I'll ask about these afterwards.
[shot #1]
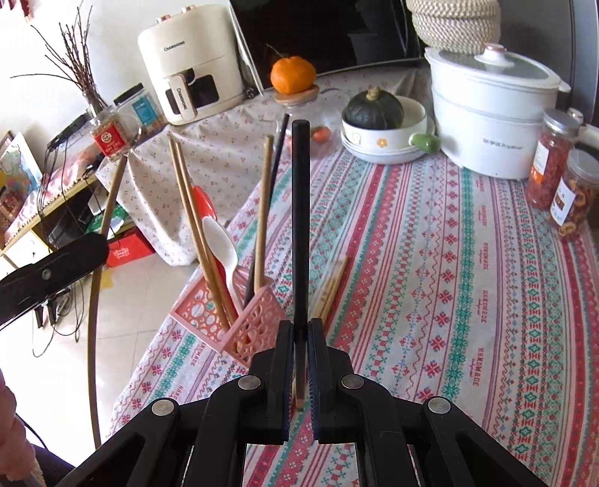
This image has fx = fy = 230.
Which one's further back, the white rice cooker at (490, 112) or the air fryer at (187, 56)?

The air fryer

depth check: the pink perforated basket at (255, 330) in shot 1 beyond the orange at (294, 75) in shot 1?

No

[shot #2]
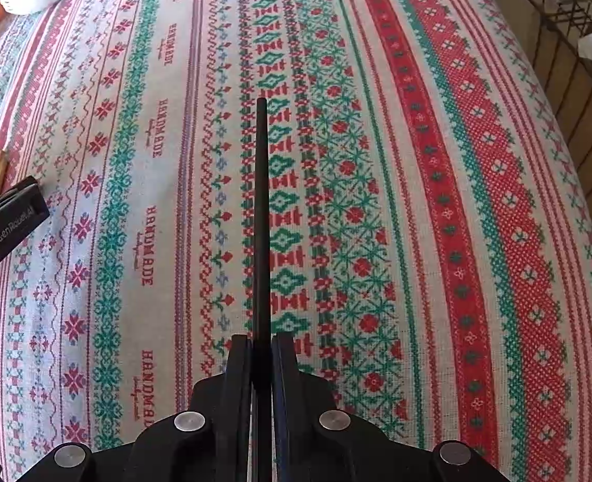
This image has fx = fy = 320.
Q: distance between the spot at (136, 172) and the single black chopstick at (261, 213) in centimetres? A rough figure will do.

10 cm

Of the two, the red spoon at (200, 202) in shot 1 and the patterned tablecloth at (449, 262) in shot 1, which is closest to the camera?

The red spoon

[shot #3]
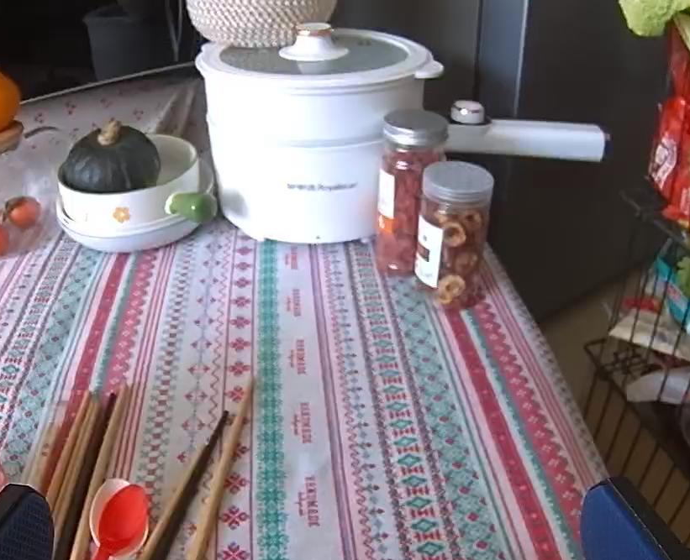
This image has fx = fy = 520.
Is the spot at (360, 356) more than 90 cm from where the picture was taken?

No

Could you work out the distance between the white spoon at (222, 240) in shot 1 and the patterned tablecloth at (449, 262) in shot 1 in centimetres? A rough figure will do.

26 cm

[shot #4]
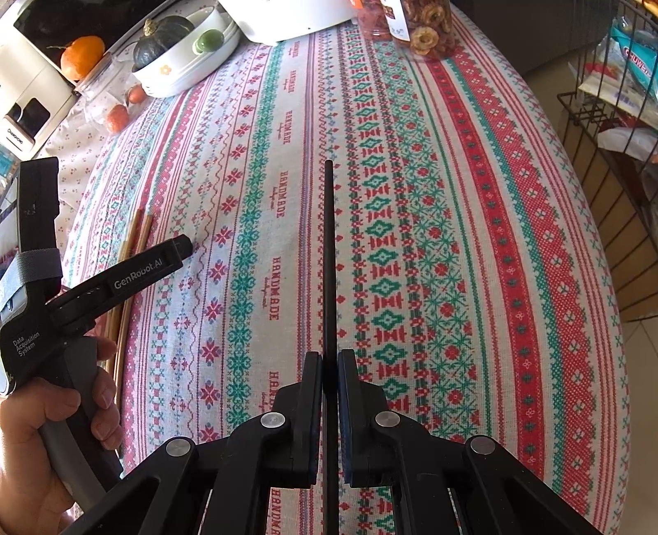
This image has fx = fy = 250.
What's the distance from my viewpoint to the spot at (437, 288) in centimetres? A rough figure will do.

15 cm

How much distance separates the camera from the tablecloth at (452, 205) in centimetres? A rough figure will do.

17 cm

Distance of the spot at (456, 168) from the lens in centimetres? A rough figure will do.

17 cm

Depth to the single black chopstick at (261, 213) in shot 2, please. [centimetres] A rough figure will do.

15 cm

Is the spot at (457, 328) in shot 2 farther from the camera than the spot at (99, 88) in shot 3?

No

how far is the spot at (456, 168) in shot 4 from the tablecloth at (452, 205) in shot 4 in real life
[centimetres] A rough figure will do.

3 cm

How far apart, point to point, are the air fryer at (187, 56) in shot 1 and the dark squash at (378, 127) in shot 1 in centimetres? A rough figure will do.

47 cm

